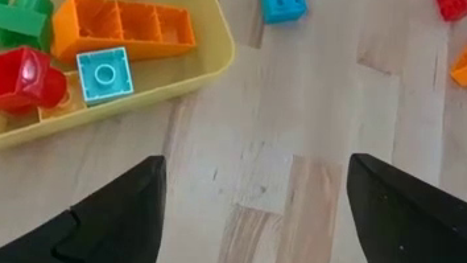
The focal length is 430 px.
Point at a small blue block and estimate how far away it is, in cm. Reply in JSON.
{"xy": [103, 65], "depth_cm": 28.5}
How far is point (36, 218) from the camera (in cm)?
29.7
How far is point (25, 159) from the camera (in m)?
0.305
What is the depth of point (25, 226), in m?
0.295
